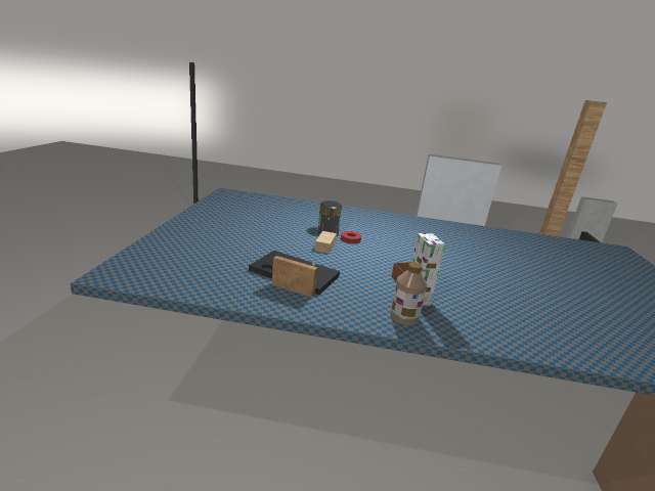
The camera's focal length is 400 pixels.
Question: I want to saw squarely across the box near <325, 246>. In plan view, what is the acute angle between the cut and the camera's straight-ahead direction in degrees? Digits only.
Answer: 77

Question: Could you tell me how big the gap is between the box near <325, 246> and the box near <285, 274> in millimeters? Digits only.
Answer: 240

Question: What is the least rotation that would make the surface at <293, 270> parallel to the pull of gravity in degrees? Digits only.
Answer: 1

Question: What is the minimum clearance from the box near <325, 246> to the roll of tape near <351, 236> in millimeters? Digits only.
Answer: 31

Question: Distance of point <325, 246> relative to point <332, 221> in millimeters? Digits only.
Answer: 133

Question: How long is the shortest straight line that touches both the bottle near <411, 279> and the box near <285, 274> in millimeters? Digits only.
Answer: 193

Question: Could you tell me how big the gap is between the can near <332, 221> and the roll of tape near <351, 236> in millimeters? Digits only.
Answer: 14

